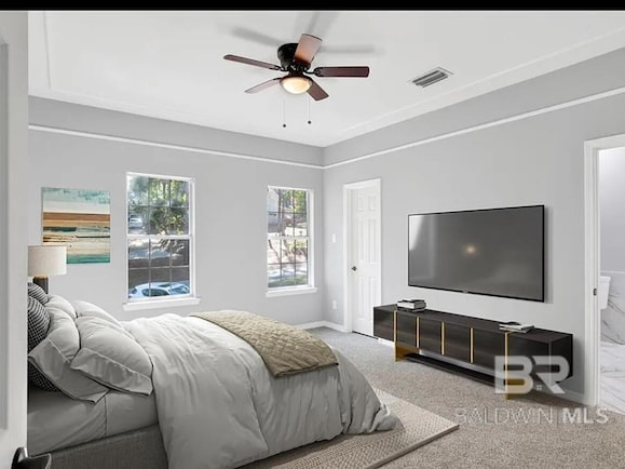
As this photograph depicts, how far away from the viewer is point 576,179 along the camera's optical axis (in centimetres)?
313

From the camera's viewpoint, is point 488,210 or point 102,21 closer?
point 102,21

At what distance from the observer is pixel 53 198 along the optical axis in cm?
398

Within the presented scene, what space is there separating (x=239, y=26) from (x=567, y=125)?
2.55 metres

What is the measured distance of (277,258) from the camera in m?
5.53

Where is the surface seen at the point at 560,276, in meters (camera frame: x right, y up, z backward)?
(1.94, -0.33, -3.22)

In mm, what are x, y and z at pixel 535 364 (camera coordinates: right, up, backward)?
(1649, -960, -3044)

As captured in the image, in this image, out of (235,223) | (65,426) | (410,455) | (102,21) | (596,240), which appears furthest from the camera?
(235,223)

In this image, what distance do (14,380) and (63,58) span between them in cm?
315

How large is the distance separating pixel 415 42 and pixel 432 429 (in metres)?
2.50

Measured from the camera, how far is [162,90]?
370 centimetres

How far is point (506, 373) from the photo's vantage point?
10.4 ft

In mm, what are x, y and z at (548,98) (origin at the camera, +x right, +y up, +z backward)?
(1897, 1086, -3307)

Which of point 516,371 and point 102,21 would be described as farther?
point 516,371

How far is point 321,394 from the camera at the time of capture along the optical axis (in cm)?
245

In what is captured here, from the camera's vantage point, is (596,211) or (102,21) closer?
(102,21)

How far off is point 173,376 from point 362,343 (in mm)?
3108

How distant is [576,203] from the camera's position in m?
3.13

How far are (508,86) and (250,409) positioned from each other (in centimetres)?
328

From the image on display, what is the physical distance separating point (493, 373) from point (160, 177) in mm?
3894

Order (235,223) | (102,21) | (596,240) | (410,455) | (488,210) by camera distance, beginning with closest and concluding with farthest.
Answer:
1. (102,21)
2. (410,455)
3. (596,240)
4. (488,210)
5. (235,223)

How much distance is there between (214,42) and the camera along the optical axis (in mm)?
2767

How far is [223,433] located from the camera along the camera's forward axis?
2.08 meters
